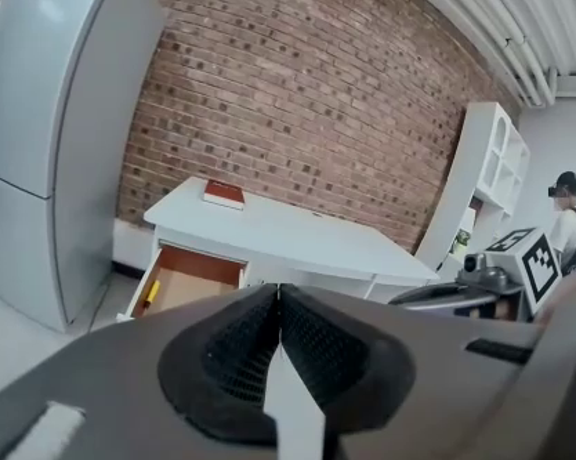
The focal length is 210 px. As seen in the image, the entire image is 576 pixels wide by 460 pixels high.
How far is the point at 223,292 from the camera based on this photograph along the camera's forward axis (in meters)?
0.748

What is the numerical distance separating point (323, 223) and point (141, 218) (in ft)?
3.443

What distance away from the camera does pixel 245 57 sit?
32.87 inches

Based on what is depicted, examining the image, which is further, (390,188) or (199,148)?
(390,188)

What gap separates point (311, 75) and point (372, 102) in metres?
0.428

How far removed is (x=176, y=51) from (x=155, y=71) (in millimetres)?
151

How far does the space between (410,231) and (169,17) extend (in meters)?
2.184

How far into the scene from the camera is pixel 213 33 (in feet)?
2.425

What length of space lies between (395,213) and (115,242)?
1883mm

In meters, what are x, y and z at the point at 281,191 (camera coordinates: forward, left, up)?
(1.197, 0.039, 0.222)

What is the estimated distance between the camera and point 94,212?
0.739 meters

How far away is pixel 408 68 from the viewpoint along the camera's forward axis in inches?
40.99

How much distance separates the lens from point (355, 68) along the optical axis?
0.980 meters

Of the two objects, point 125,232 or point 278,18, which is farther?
point 125,232

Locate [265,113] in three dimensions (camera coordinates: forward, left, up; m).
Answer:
(0.991, 0.114, 0.612)

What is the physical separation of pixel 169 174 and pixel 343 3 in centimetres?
147.1

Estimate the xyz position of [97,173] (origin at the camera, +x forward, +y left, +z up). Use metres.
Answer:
(0.667, 0.806, 0.200)

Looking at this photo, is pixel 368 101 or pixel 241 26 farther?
pixel 368 101

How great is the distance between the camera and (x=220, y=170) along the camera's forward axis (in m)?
1.066

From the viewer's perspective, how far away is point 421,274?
920 mm

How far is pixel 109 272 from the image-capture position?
1.072 metres
